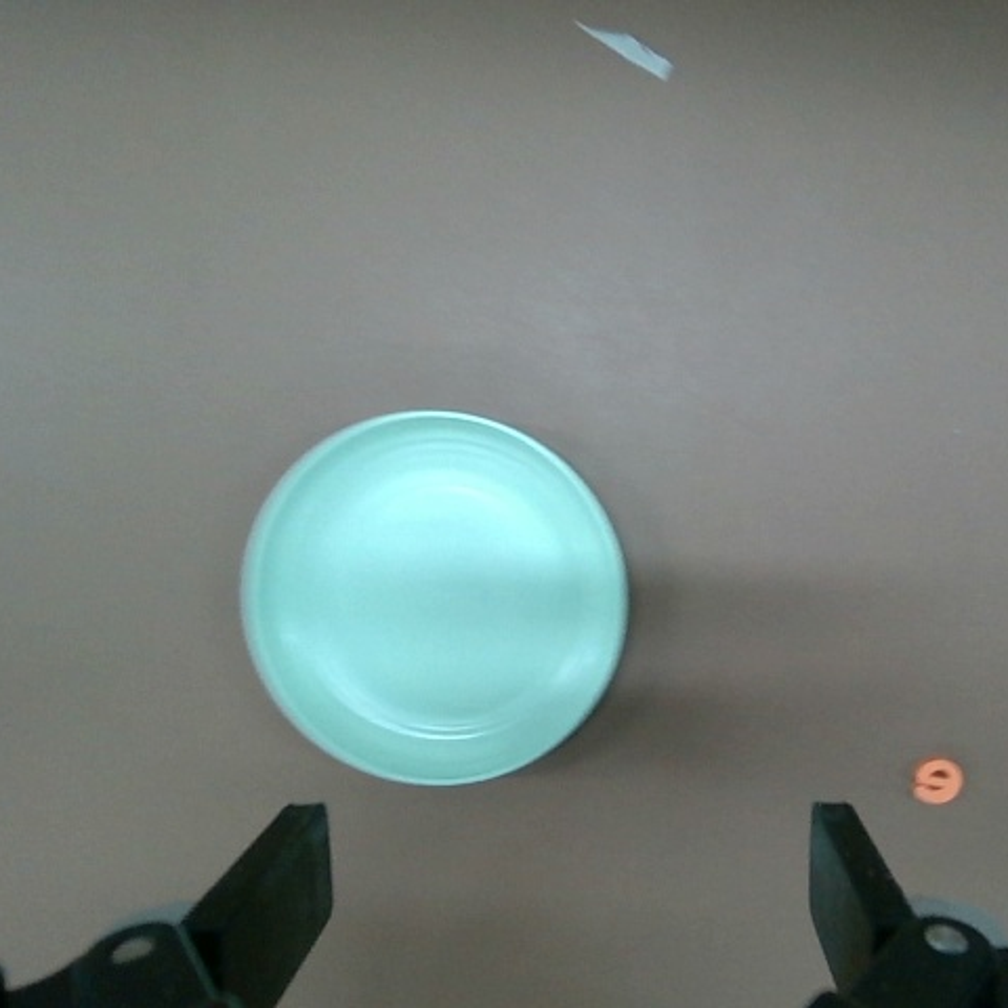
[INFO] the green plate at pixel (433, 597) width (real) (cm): 20
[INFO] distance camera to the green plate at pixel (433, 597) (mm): 440
